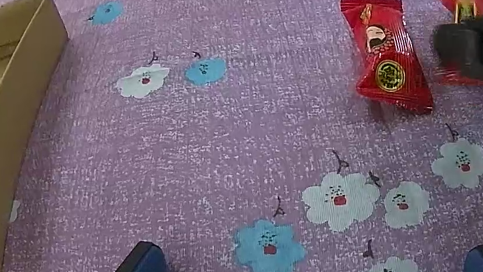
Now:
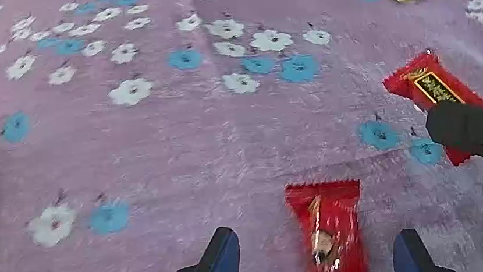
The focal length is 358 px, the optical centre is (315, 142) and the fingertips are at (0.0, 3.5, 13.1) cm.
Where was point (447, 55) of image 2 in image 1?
out of view
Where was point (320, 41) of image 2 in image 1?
out of view
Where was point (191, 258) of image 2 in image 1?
[291, 103]
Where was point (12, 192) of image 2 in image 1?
[100, 61]
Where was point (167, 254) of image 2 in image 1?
[266, 100]
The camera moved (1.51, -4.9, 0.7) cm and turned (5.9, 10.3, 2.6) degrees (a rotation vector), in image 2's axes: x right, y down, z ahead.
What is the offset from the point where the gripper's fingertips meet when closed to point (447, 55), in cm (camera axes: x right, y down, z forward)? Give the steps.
Same point in image 1: out of view, so can't triangulate
Depth: about 26.0 cm
Right of the camera: about 10.3 cm
Down from the camera: about -6.8 cm
Offset = (right, down, depth) - fingertips = (10.3, -6.8, 26.0) - (0.0, 3.5, 13.1) = (10.3, -10.3, 12.9) cm
Would the fingertips close on that exact spot? no
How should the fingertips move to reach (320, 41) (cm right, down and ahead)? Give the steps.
Same point in image 1: out of view, so can't triangulate
Depth: about 24.8 cm
Right of the camera: about 0.3 cm
Down from the camera: about -7.2 cm
Offset = (right, down, depth) - fingertips = (0.3, -7.2, 24.8) - (0.0, 3.5, 13.1) = (0.3, -10.7, 11.7) cm
Would the fingertips close on that exact spot? no
